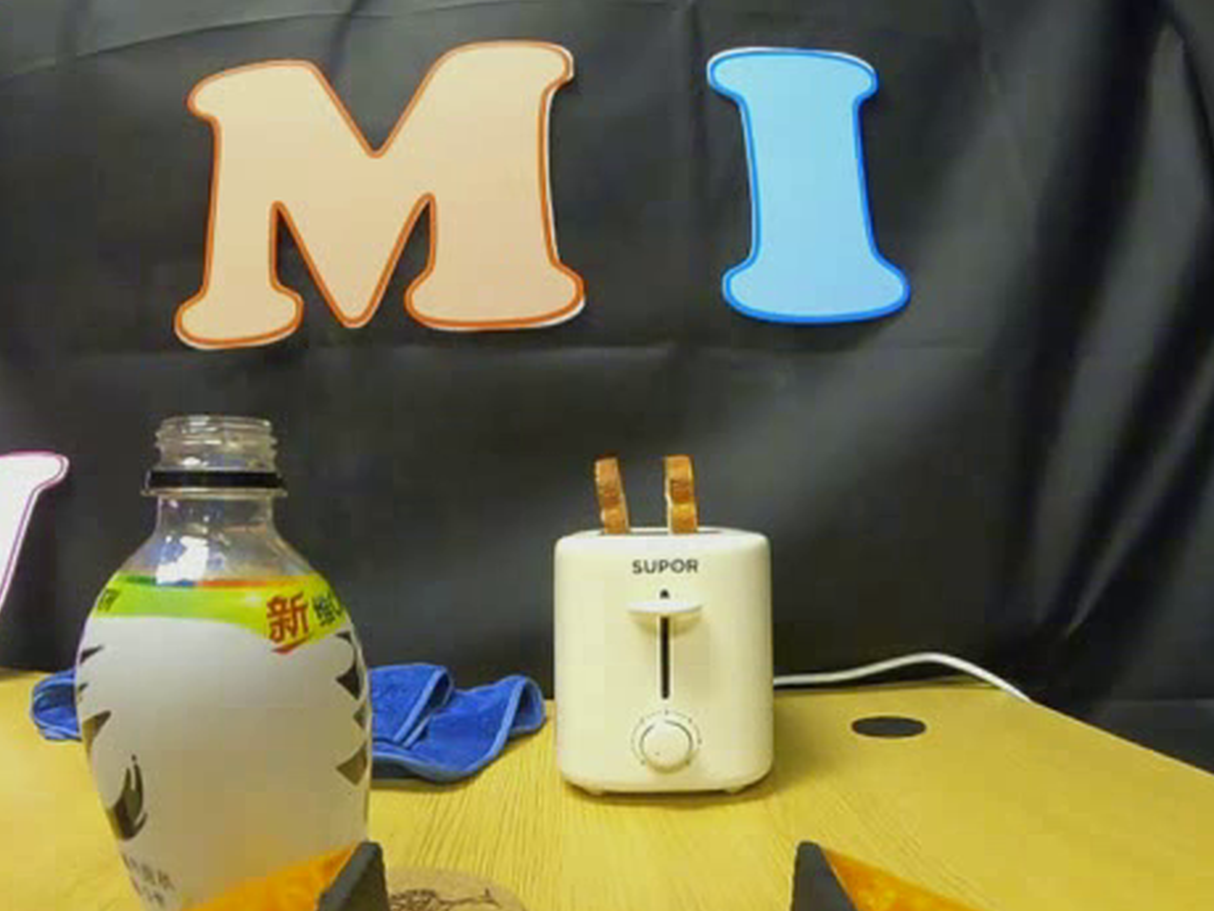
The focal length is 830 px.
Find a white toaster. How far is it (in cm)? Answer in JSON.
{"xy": [658, 690], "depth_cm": 46.6}
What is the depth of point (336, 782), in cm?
15.8
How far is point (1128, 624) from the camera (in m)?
0.739
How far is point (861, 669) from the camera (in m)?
0.733
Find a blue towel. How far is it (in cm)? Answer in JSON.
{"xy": [447, 730], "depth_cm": 55.1}
